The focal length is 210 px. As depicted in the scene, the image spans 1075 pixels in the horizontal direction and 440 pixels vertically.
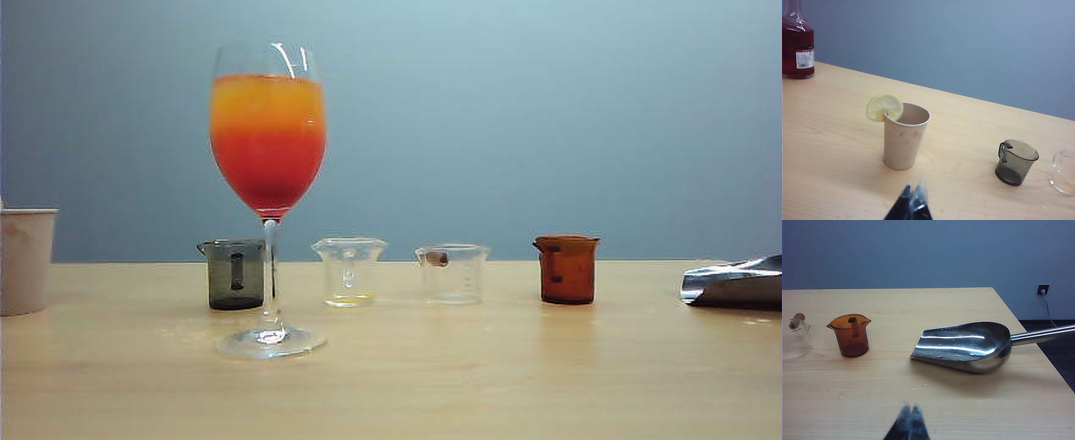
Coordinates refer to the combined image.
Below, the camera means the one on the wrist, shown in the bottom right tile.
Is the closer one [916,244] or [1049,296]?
[916,244]

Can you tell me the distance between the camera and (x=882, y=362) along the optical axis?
1.202ft

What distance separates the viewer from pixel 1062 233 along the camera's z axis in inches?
64.61

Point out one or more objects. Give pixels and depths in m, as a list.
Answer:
- wall socket (1042, 289): 1.872 m
- metal scoop (964, 346): 0.374 m

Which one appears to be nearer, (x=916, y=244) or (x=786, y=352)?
(x=786, y=352)

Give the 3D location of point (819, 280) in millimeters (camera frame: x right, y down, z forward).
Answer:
(-900, -394, 1684)

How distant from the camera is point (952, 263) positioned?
1.71 m

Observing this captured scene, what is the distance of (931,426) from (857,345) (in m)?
0.20

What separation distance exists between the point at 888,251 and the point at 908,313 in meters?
1.25

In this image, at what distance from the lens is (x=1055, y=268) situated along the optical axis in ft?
5.83

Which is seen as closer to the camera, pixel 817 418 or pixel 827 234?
pixel 817 418

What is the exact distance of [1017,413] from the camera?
0.27m

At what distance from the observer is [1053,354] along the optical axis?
162.7 centimetres

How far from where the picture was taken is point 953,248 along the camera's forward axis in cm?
164.9

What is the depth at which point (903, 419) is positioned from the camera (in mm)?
85

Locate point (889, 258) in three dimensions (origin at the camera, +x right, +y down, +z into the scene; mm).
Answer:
(-326, -559, 1646)

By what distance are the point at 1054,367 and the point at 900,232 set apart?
1.51 metres

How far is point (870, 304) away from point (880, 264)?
118.1 centimetres
